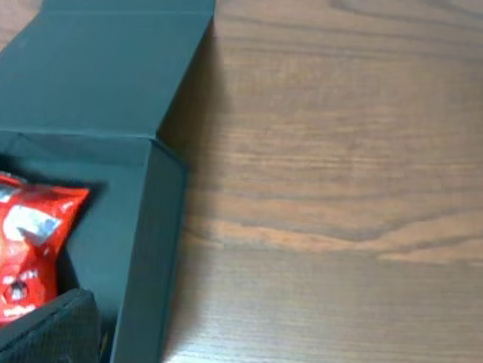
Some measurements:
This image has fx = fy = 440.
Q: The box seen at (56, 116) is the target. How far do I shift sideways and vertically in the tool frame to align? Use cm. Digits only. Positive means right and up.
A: -20.9, -4.7
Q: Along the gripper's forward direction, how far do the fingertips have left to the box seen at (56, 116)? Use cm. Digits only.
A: 27.2
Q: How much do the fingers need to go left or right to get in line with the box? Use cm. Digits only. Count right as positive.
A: -20.9
